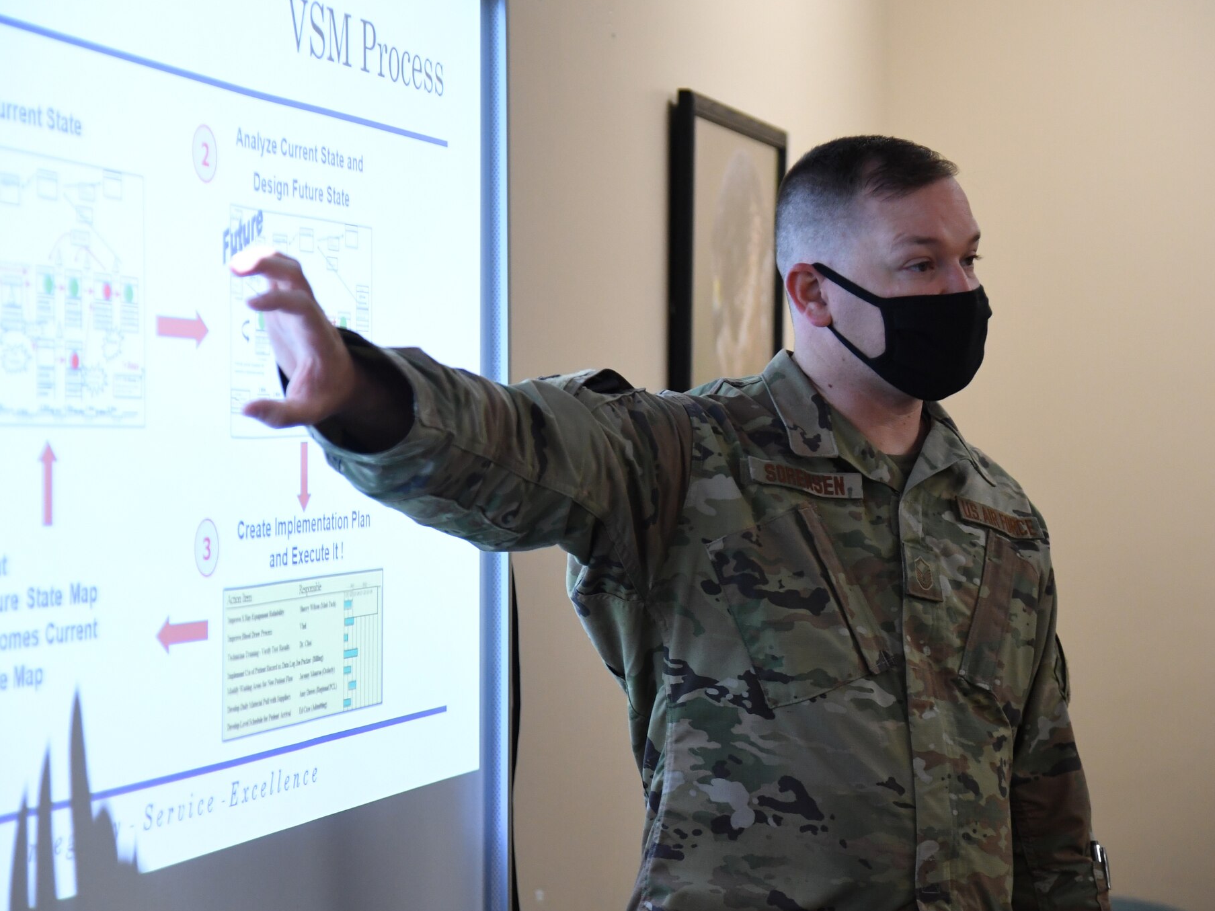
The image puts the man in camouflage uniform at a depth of 1.36 m.
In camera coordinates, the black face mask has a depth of 1.44 m.
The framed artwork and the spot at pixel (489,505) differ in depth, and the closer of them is the spot at pixel (489,505).
